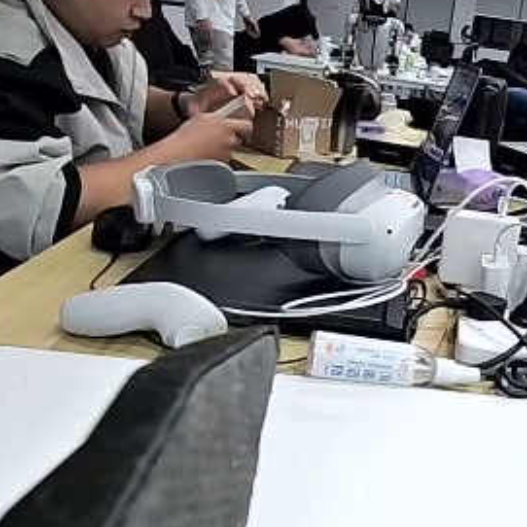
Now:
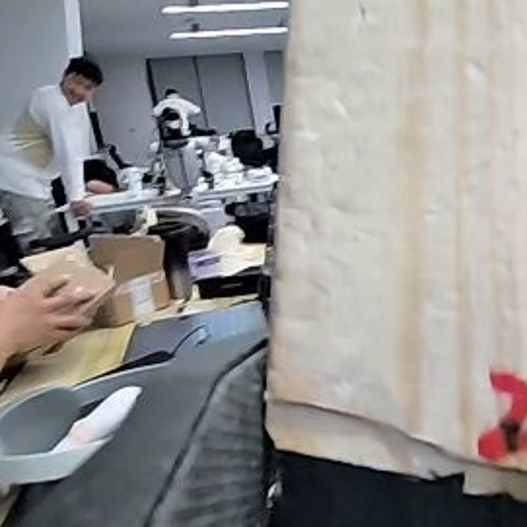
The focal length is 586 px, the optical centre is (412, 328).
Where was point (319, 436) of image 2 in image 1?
moved
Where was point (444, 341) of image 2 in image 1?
moved
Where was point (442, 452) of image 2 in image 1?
moved
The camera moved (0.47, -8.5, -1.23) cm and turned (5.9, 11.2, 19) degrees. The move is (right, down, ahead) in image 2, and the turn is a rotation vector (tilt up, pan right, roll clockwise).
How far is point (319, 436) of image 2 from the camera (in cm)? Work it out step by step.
Match in image 1: it moved, so can't triangulate
Depth ≈ 8.0 cm
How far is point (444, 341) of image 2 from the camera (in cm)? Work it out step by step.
Match in image 1: it moved, so can't triangulate
Depth ≈ 8.0 cm
